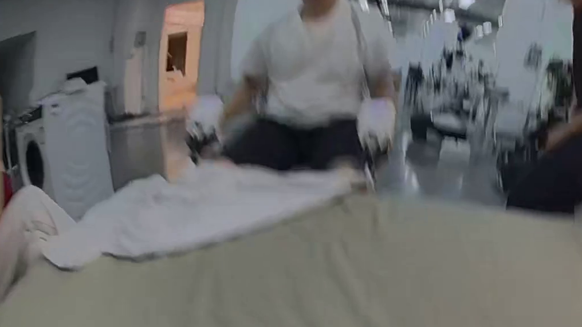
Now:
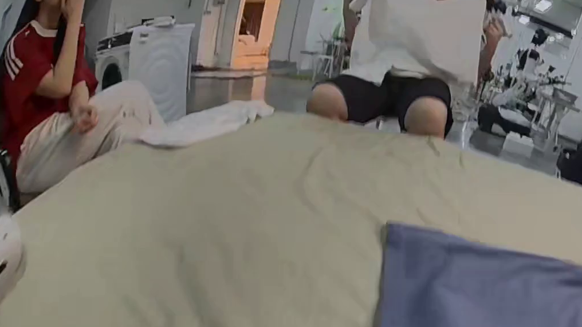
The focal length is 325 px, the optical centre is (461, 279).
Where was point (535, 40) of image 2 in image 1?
[460, 38]
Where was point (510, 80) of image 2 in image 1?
[440, 82]
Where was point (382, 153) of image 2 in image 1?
[280, 235]
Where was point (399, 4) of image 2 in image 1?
[293, 36]
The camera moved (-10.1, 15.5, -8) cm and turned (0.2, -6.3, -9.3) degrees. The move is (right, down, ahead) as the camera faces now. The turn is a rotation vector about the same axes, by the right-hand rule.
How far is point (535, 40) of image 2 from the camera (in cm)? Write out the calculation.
In image 1: (460, 38)
Lens distortion: too large to triangulate
Estimated depth ≈ 330.7 cm
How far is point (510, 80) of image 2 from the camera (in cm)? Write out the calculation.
In image 1: (440, 82)
Lens distortion: too large to triangulate
Estimated depth ≈ 370.6 cm
